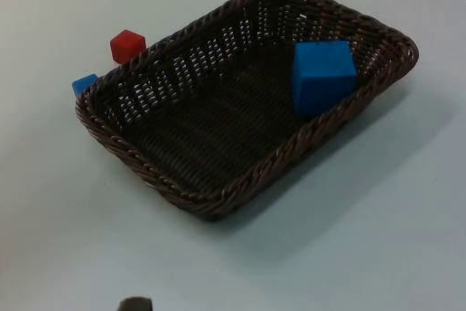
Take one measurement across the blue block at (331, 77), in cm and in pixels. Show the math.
Real size ≈ 5.9 cm
Edges: (293, 80), (357, 76)
Apparent size = sqrt((357 - 293)^2 + (80 - 76)^2) = 64 px
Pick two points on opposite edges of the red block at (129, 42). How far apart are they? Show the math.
Real size ≈ 4.1 cm
Edges: (112, 55), (140, 35)
Apparent size = sqrt((140 - 112)^2 + (55 - 35)^2) = 34 px
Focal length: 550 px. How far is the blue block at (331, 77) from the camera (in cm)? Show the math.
Depth = focal length * real size / apparent size = 550 * 5.9 / 64 = 50.7 cm
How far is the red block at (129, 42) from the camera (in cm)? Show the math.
Depth = focal length * real size / apparent size = 550 * 4.1 / 34 = 66.3 cm
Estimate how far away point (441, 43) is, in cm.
63.1
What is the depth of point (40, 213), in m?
0.51
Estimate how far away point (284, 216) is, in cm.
48.4
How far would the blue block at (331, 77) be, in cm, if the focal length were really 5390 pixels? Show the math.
Depth = focal length * real size / apparent size = 5390 * 5.9 / 64 = 496.9 cm
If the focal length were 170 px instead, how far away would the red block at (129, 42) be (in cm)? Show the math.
Depth = focal length * real size / apparent size = 170 * 4.1 / 34 = 20.5 cm
